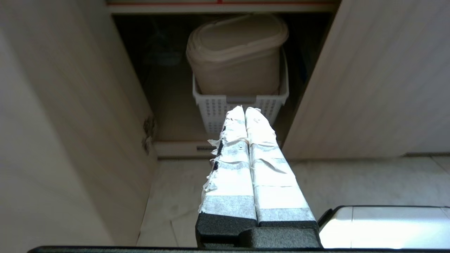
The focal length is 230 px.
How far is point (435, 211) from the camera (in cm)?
45.6
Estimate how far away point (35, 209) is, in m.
0.30
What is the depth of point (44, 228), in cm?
31.8
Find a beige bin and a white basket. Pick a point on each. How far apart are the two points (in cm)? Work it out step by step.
Beige bin: pixel (235, 44), depth ≈ 52.7 cm
White basket: pixel (214, 104), depth ≈ 63.5 cm
Offset in the image plane ≈ 13.8 cm
Depth offset = 63.5 − 52.7 = 10.8 cm
Total distance = √(offset in the image plane² + depth offset²) = √(13.8² + 10.8²) = 17.5 cm
